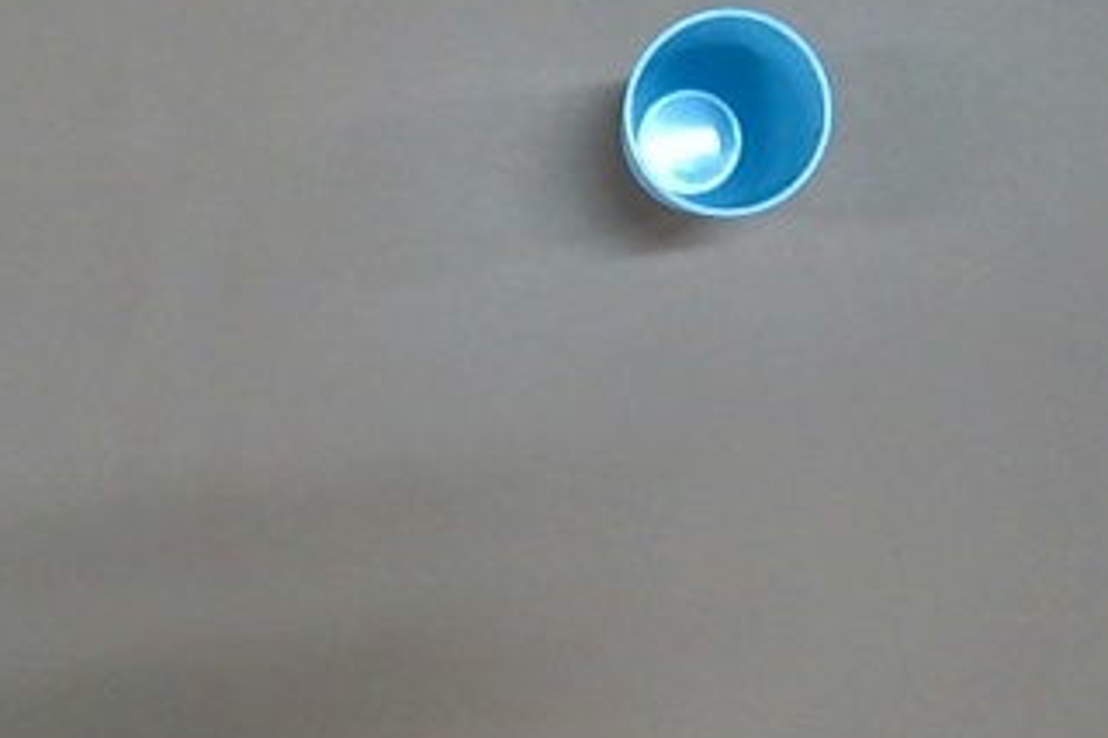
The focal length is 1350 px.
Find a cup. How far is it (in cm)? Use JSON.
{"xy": [725, 102], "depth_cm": 58.4}
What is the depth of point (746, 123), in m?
0.580
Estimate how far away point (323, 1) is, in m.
0.609
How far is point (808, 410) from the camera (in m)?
0.623
